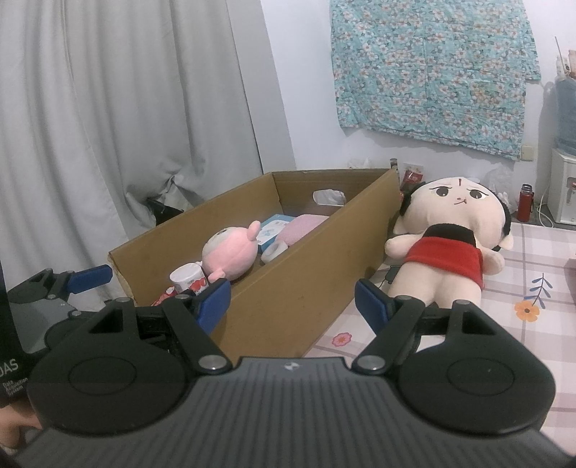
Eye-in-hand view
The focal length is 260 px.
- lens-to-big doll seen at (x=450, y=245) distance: 0.24 meters
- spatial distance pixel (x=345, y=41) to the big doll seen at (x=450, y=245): 1.95 meters
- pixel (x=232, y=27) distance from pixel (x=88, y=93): 1.07 meters
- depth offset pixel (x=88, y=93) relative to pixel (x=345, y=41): -0.58 meters
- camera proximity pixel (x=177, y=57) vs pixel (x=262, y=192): pixel (x=262, y=192)
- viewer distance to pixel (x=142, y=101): 1.28 meters
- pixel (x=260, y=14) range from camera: 1.32 meters
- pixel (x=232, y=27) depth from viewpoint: 1.48 meters
